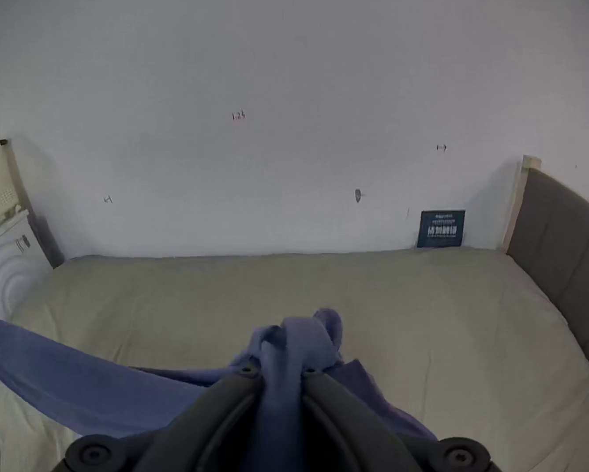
Which is the more distant of the spot at pixel (214, 197) and the spot at pixel (302, 60)? Tell me briefly.
It's the spot at pixel (214, 197).
Along the viewing direction, how far away is the spot at pixel (350, 197) in cm? Tell me briefly.
Looks like 77.5 cm.
what depth is the spot at pixel (284, 214) at
Report lengths in cm. Tell me briefly.
Approximately 81.9 cm.
The spot at pixel (215, 348) — depth in cm? Tell me briefly.
Approximately 51.6 cm.
How far into the scene is the spot at pixel (204, 30), counting from the camera in cm? Tell me briefly.
I'd say 53.9 cm.
Need depth of the spot at pixel (146, 335) from the camera. Report lengths in cm. Tell me briefly.
Close to 54.9 cm.
